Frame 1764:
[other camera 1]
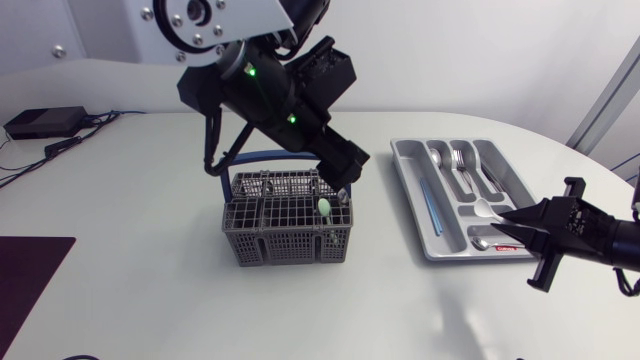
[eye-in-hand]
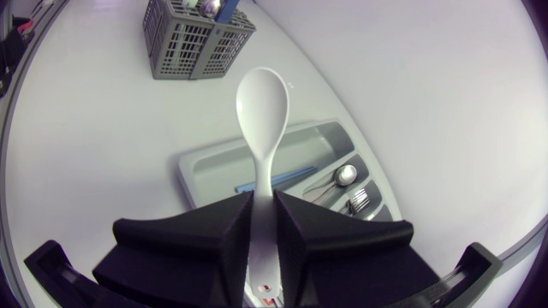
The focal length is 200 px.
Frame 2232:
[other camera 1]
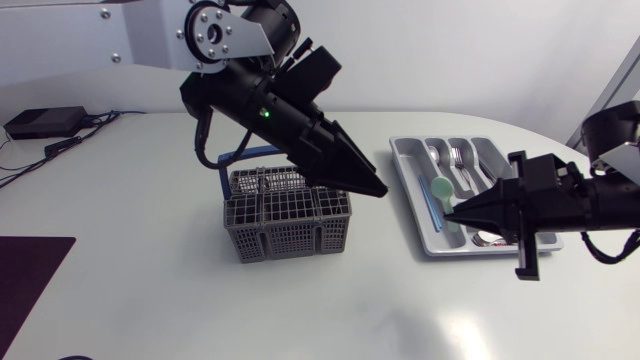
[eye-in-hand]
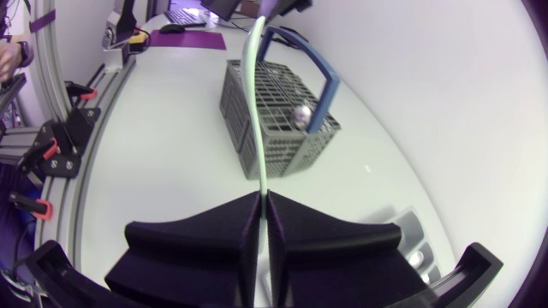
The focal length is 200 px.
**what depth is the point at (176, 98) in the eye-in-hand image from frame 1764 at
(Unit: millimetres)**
275 mm

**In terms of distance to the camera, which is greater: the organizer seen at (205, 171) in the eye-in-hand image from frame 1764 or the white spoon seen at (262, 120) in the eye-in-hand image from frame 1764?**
the organizer

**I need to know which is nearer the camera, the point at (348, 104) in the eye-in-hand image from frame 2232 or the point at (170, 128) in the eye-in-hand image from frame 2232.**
the point at (170, 128) in the eye-in-hand image from frame 2232

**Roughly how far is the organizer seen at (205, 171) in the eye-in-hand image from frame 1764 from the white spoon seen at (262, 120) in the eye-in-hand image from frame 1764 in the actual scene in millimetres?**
157 mm

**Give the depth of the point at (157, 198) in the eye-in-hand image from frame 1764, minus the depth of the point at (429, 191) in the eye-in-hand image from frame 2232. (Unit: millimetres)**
-296 mm

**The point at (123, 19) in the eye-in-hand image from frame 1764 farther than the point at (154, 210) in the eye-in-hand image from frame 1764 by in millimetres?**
105 mm

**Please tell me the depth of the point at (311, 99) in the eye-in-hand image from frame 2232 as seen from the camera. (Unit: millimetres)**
346 mm

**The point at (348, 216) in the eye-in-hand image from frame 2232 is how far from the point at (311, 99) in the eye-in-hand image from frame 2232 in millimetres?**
238 mm

